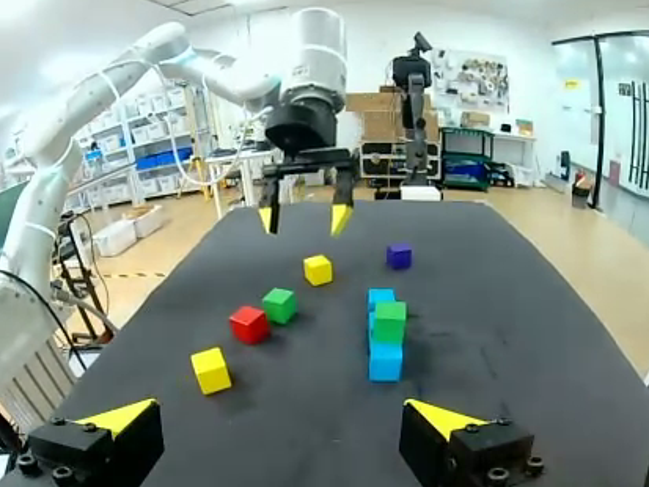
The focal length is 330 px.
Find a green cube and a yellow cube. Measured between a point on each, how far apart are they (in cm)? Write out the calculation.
Green cube: at (388, 314), depth ≈ 29.9 cm
Yellow cube: at (208, 363), depth ≈ 30.9 cm
Difference across the image ≈ 17.7 cm
Depth difference = 30.9 - 29.9 = 1.0 cm
Straight-line distance = √(difference across the image² + depth difference²) = √(17.7² + 1.0²) = 17.7 cm
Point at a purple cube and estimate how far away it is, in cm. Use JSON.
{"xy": [399, 253], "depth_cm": 48.2}
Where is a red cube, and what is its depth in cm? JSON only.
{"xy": [249, 324], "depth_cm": 36.3}
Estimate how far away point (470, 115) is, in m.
3.482
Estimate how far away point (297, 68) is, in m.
0.398
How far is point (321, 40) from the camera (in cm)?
39.9
